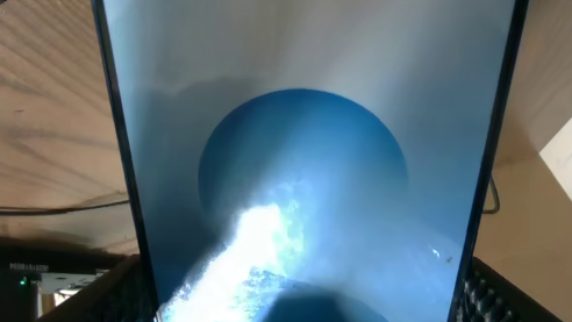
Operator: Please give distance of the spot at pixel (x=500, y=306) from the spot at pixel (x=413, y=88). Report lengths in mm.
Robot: roughly 46 millimetres
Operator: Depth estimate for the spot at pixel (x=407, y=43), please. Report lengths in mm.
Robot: roughly 64 millimetres
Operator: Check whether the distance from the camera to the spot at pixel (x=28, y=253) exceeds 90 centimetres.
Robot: no
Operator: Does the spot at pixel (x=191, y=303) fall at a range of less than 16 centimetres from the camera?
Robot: yes
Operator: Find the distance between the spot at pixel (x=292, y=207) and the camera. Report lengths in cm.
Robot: roughly 8.0 centimetres
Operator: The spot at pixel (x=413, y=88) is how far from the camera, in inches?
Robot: roughly 2.6 inches
